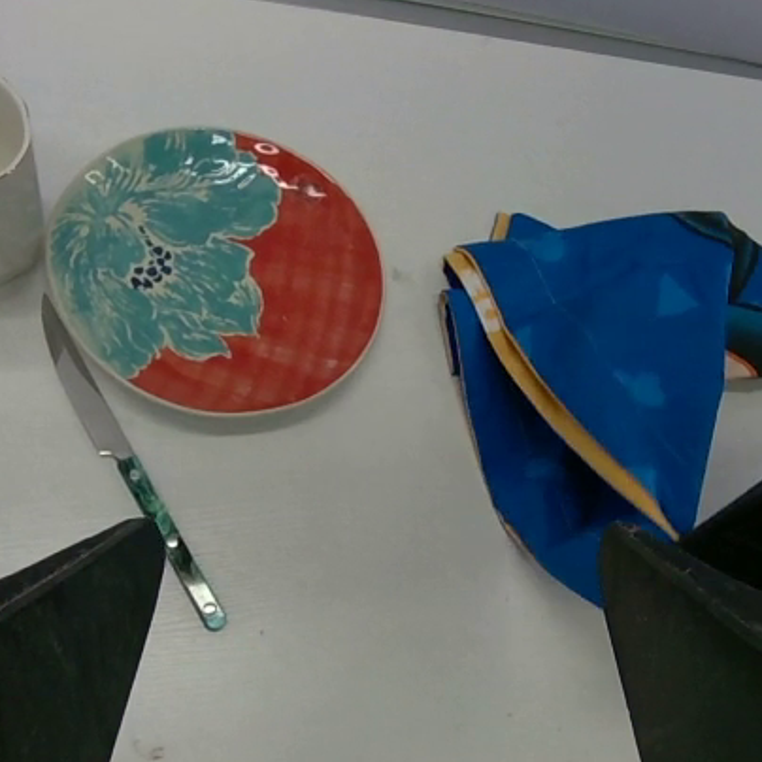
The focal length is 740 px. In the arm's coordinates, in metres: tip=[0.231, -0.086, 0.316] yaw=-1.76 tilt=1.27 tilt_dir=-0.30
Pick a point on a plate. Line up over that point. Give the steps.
Plate: pixel (215, 265)
Where the gripper would land: (224, 665)
Offset right in the picture ~ -0.032 m
Offset up in the picture ~ 0.256 m
Picture right, in the arm's axes = (cos(yaw), sin(yaw)) = (cos(-1.76), sin(-1.76)) = (-0.188, -0.982)
Picture up, in the arm's axes = (-sin(yaw), cos(yaw)) = (0.982, -0.188)
Move = offset right * picture right + offset up * picture up = -0.032 * (-0.188, -0.982) + 0.256 * (0.982, -0.188) = (0.257, -0.017) m
Target = tip + move = (0.231, -0.086) + (0.257, -0.017) = (0.488, -0.103) m
Length of the move = sqrt(0.257**2 + (-0.017)**2) = 0.258 m
Already lined up (within 0.02 m)? 0.258 >= 0.02, so no
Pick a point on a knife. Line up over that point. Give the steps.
Knife: pixel (102, 429)
Where the gripper would land: (224, 665)
Offset right in the picture ~ -0.085 m
Offset up in the picture ~ 0.134 m
Picture right, in the arm's axes = (cos(yaw), sin(yaw)) = (cos(-1.76), sin(-1.76)) = (-0.188, -0.982)
Picture up, in the arm's axes = (-sin(yaw), cos(yaw)) = (0.982, -0.188)
Move = offset right * picture right + offset up * picture up = -0.085 * (-0.188, -0.982) + 0.134 * (0.982, -0.188) = (0.148, 0.058) m
Target = tip + move = (0.231, -0.086) + (0.148, 0.058) = (0.379, -0.028) m
Length of the move = sqrt(0.148**2 + 0.058**2) = 0.159 m
Already lined up (within 0.02 m)? 0.159 >= 0.02, so no
